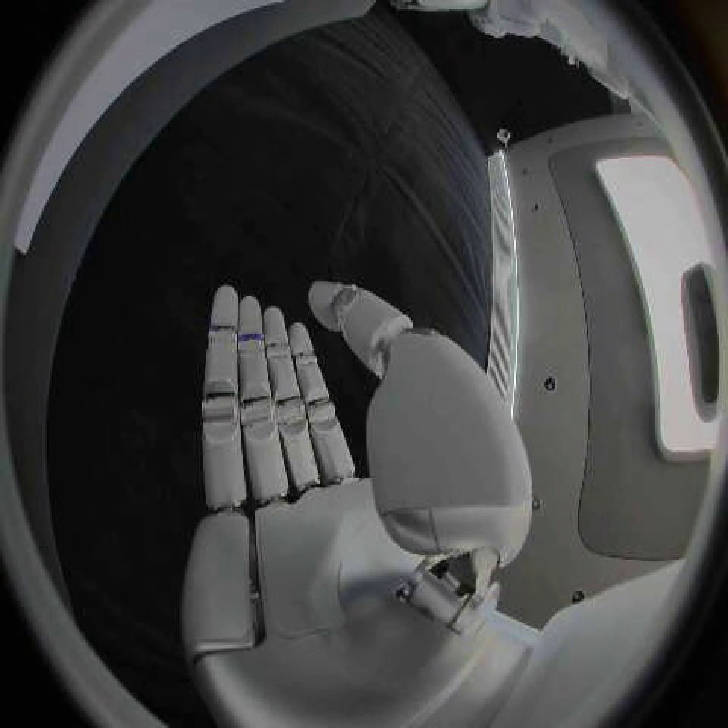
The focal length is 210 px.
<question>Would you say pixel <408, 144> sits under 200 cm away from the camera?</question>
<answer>yep</answer>
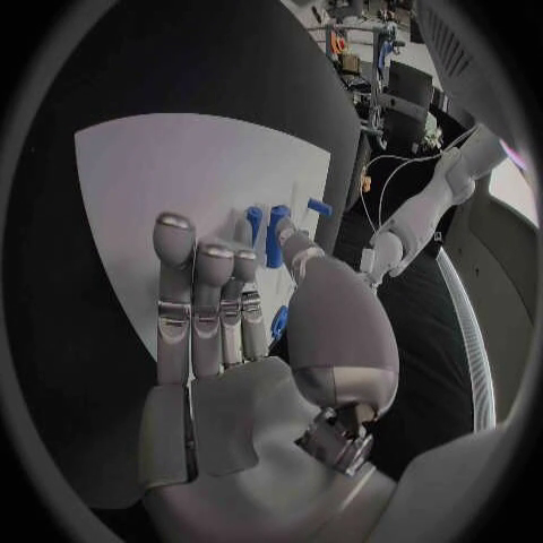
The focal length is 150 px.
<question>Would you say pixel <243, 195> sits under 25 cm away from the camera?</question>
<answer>yep</answer>
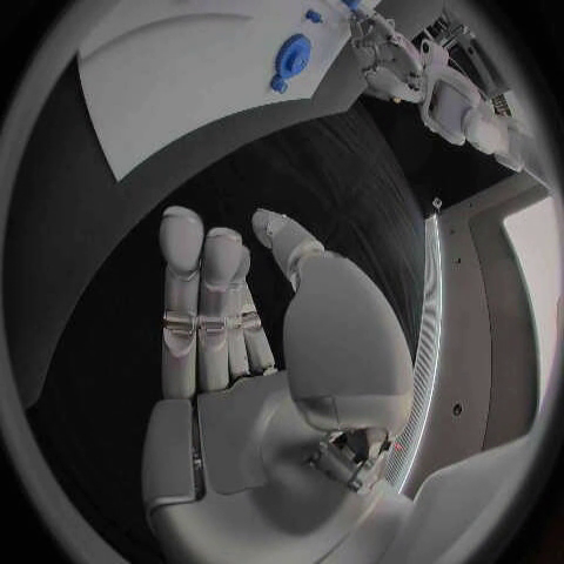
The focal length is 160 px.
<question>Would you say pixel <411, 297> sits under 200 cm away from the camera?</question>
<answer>yep</answer>
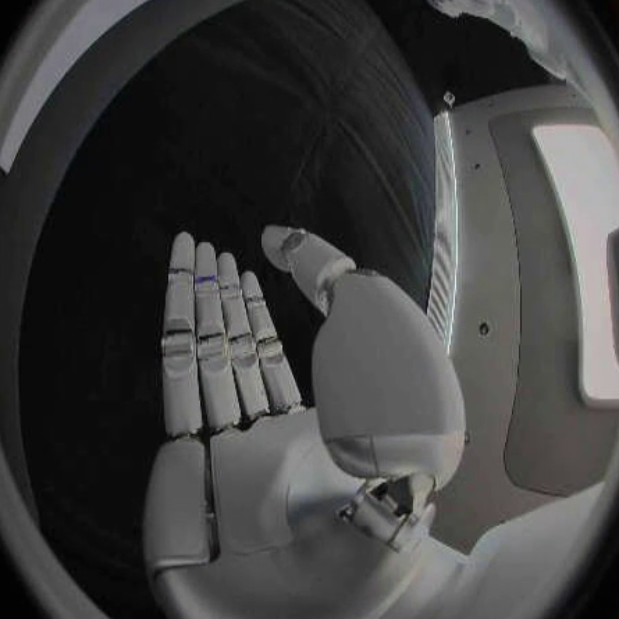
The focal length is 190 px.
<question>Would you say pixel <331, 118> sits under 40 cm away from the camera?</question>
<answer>nope</answer>
